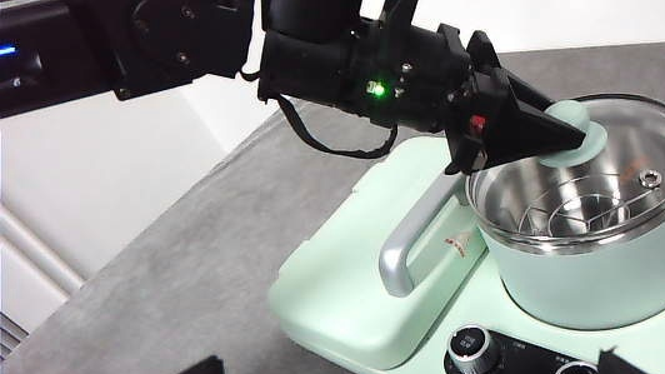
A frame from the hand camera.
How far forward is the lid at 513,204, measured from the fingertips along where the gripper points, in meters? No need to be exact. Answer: 0.29 meters
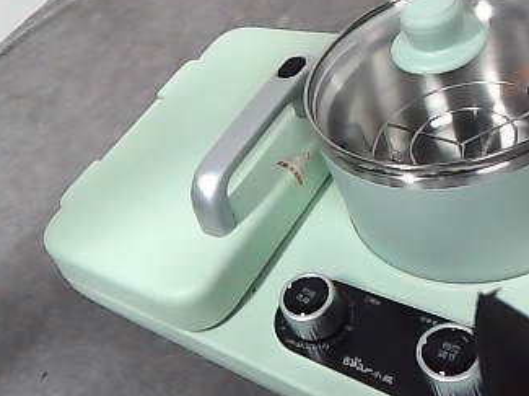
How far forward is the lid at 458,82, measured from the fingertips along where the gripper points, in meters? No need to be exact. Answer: 0.27 meters
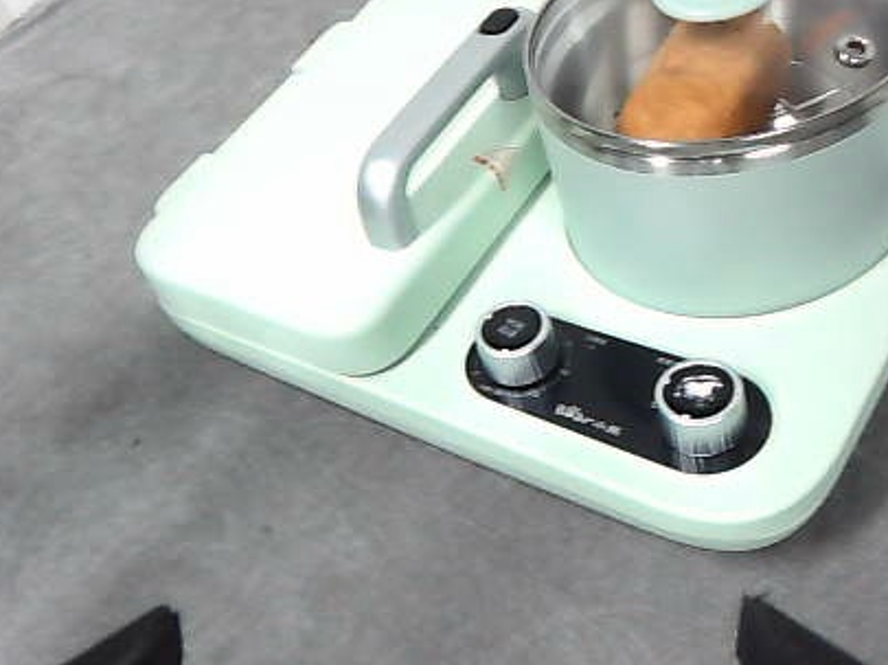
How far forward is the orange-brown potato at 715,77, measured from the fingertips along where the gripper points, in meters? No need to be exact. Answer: 0.30 meters
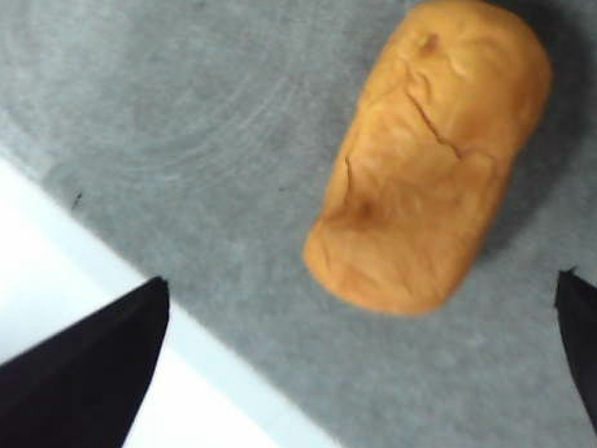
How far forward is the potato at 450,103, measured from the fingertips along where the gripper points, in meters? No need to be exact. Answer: 0.04 meters
